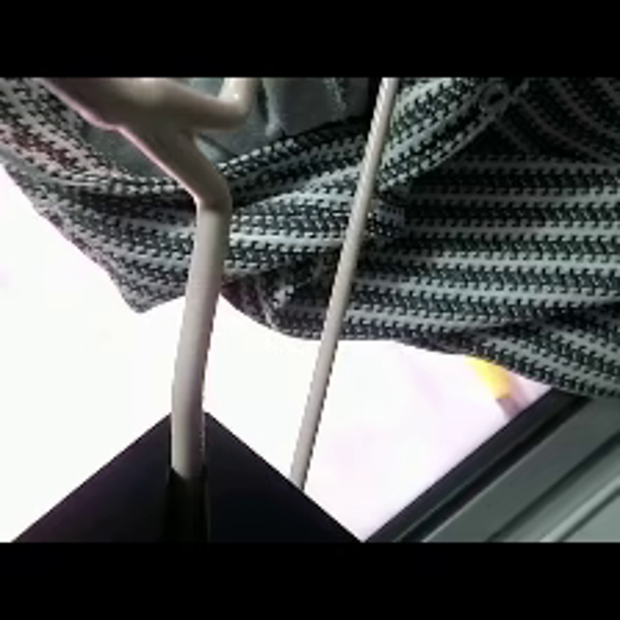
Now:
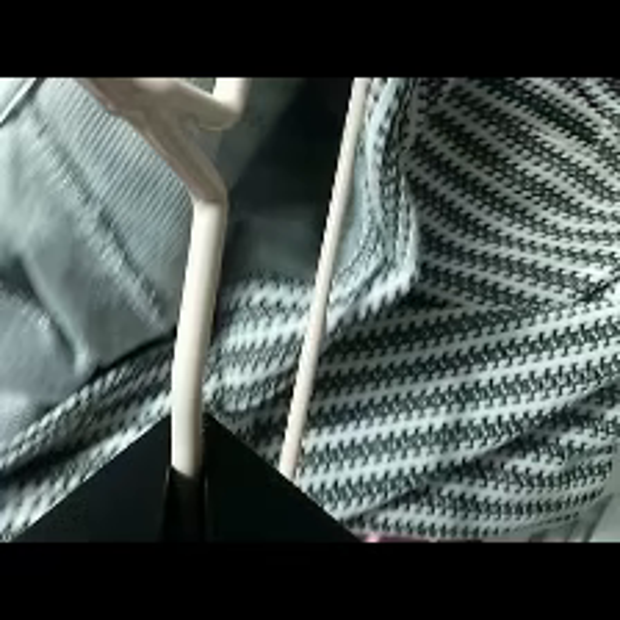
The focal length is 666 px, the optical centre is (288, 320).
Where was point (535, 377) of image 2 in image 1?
out of view
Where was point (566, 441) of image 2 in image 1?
out of view
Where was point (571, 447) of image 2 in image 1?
out of view
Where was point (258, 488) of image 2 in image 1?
on the gripper
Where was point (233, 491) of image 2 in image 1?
on the gripper
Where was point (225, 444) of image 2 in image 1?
on the gripper
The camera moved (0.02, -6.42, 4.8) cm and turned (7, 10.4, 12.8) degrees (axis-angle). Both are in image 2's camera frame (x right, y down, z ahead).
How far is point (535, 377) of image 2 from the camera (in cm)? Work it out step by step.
Same point in image 1: out of view, so can't triangulate
Depth by eye: about 34.3 cm
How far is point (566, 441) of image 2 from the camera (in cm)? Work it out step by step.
Same point in image 1: out of view, so can't triangulate
Depth by eye: about 37.7 cm
